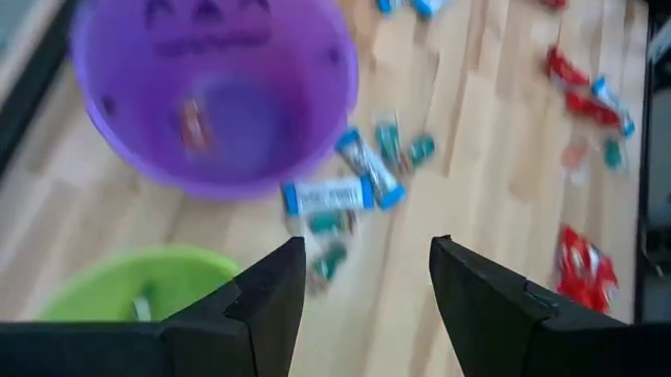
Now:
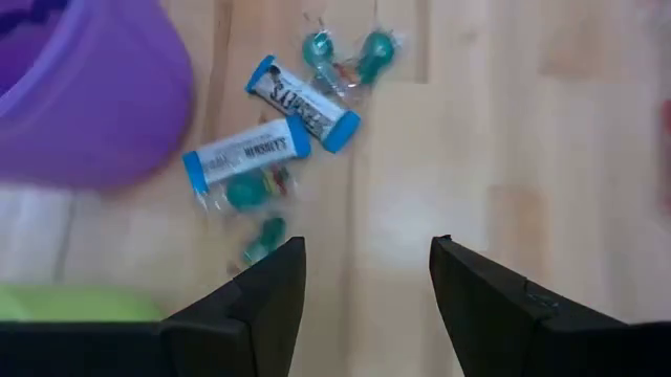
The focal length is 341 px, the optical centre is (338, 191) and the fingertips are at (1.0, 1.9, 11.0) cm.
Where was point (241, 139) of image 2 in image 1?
[328, 184]
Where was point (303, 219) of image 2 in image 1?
[357, 252]
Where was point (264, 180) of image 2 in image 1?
[340, 218]
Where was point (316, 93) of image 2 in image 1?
[381, 165]
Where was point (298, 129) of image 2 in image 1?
[366, 186]
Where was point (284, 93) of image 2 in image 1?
[362, 158]
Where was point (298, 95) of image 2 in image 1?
[370, 163]
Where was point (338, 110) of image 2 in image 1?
[392, 180]
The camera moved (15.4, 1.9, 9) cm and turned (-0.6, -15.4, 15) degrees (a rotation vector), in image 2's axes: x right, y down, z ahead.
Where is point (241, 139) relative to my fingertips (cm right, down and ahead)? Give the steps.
Match in image 1: (328, 184)
Lens distortion: small
Corrected for the turn = (328, 184) rotated by (0.6, 15.4, -15) degrees = (418, 171)
Disparity in x = 418 - 241 = 177 px
Pixels from centre = 418 - 338 = 80 px
Depth = (focal length * move right - pixels from centre * move ahead) / disparity = (341 * 15.4 - 80 * 9) / 177 = (5251.4 - 720) / 177 = 4531.4 / 177 = 25.6 cm
Right of the camera = (x - centre x) * depth / focal length = (241 - 338) * 25.6 / 341 = -7.3 cm
Down from the camera = (y - centre y) * depth / focal length = (139 - 191) * 25.6 / 341 = -3.9 cm
From the fingertips = (right, down, depth) - fingertips = (-7.3, -3.9, 25.6) - (1.0, 1.9, 11.0) = (-8.3, -5.8, 14.6) cm
Would the fingertips close on that exact spot? no
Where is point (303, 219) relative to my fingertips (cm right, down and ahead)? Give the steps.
Match in image 1: (357, 252)
Lens distortion: small
Corrected for the turn = (357, 252) rotated by (0.6, 15.4, -15) degrees = (468, 232)
Disparity in x = 468 - 303 = 165 px
Pixels from centre = 468 - 338 = 130 px
Depth = (focal length * move right - pixels from centre * move ahead) / disparity = (341 * 15.4 - 130 * 9) / 165 = (5251.4 - 1170) / 165 = 4081.4 / 165 = 24.7 cm
Right of the camera = (x - centre x) * depth / focal length = (303 - 338) * 24.7 / 341 = -2.5 cm
Down from the camera = (y - centre y) * depth / focal length = (219 - 191) * 24.7 / 341 = 2.0 cm
From the fingertips = (right, down, depth) - fingertips = (-2.5, 2.0, 24.7) - (1.0, 1.9, 11.0) = (-3.5, 0.1, 13.7) cm
Would the fingertips close on that exact spot? no
